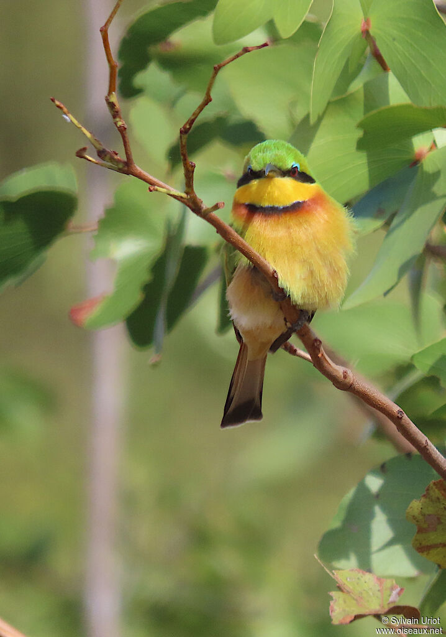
**Compute the norm of the vector from the spot at pixel x=346, y=134 to the bird @ x=292, y=254.
[A] 7.4 centimeters
[B] 3.9 centimeters
[C] 14.3 centimeters
[D] 27.5 centimeters**
A

**Depth reading at the bird?
[A] 119.9 centimeters
[B] 56.9 centimeters
[C] 27.0 centimeters**
B

**please estimate depth for the green leaf @ x=127, y=249
[A] 58.1 centimeters
[B] 90.7 centimeters**
A

**How far is the spot at pixel x=40, y=237 from me, looking through this camera?
[A] 22.9 centimeters
[B] 56.1 centimeters
[C] 14.6 centimeters
[D] 35.8 centimeters**
B

**I'm wondering how far the spot at pixel x=338, y=209 is from the green leaf @ x=127, y=249.
[A] 11.6 centimeters
[B] 17.5 centimeters
[C] 26.3 centimeters
[D] 39.5 centimeters**
A

**How far is the spot at pixel x=346, y=134 from where the picture was taken?
[A] 25.0 centimeters
[B] 111.6 centimeters
[C] 52.8 centimeters**
C

**How far into the scene is the spot at pixel x=338, y=209, counting from the camera?
[A] 33.0 centimeters
[B] 57.4 centimeters
[C] 19.0 centimeters**
B

